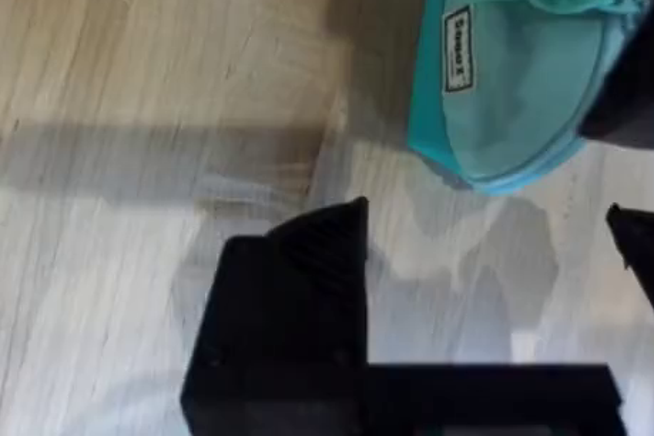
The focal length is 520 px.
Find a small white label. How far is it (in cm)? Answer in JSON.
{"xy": [459, 60], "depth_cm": 21.4}
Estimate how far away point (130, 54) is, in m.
0.213
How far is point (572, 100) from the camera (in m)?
0.189
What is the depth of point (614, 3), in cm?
17.7
